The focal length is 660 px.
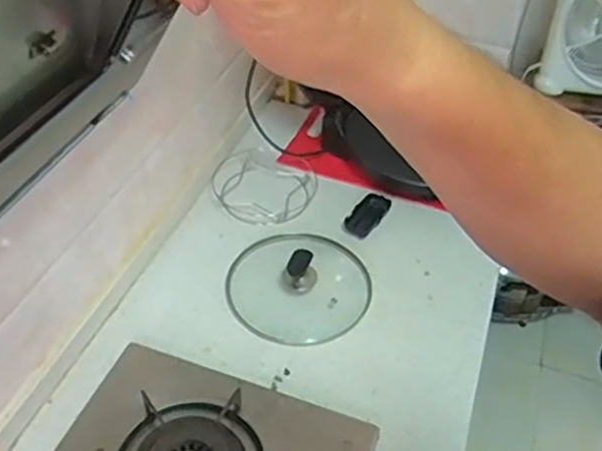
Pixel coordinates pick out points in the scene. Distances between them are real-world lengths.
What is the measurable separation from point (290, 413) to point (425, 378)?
0.671 feet

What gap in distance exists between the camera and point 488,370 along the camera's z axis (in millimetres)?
1637

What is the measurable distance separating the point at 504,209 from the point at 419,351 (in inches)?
28.15

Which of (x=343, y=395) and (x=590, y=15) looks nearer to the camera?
(x=343, y=395)

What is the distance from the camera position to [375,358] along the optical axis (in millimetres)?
1001

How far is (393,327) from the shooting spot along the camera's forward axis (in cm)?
103.9

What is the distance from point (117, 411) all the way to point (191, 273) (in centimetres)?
28.2

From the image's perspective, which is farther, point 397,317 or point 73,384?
point 397,317

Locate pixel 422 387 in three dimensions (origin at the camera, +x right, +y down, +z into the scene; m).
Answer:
(0.176, 0.235, 0.963)

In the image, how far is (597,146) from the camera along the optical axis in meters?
0.319

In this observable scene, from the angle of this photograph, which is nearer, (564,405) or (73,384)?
(73,384)

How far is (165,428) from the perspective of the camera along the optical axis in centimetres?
89.3

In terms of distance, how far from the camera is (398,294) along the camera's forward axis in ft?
3.548

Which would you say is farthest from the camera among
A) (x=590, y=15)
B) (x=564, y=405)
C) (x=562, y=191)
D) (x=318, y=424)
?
(x=564, y=405)

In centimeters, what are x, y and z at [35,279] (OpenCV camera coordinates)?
(-34.9, 7.1, 87.1)

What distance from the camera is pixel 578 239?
32.4 cm

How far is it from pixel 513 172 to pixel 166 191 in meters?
0.911

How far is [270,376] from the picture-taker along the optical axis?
0.978 m

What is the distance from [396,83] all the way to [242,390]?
29.52 inches

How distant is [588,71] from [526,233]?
47.72 inches

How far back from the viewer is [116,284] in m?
1.065

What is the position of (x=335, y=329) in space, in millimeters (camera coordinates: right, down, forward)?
(55, 164, 1045)

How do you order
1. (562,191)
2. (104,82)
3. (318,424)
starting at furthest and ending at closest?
(318,424) > (104,82) > (562,191)
